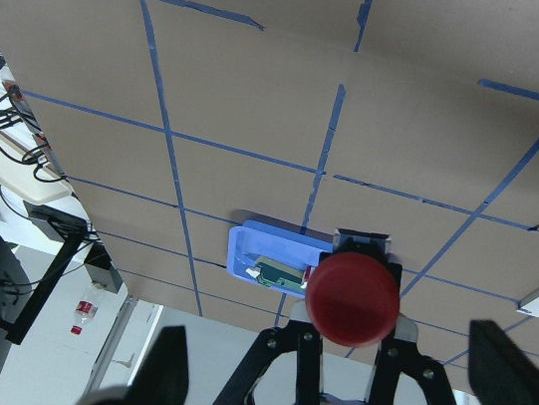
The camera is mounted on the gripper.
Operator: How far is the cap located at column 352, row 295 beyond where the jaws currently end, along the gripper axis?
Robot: Approx. 38 mm.
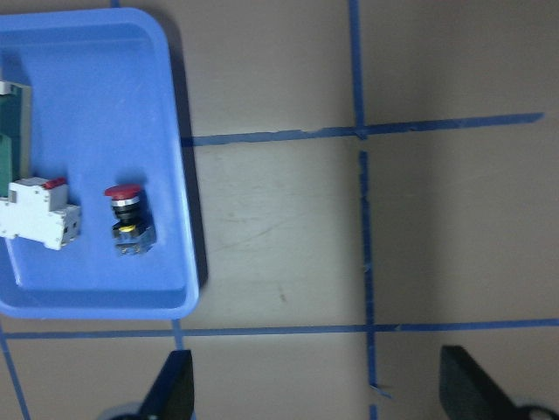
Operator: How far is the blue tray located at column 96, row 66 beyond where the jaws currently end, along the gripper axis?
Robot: Approx. 275 mm.
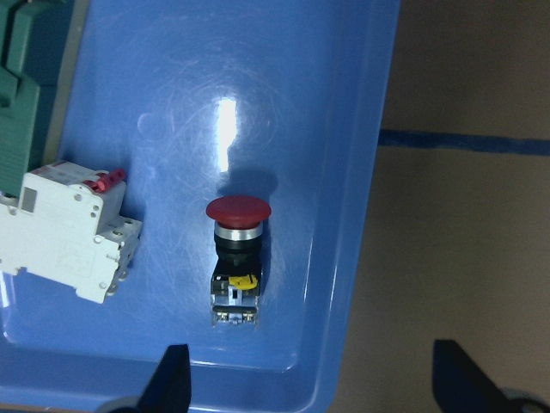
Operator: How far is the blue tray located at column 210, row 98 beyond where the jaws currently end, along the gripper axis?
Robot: Approx. 54 mm.
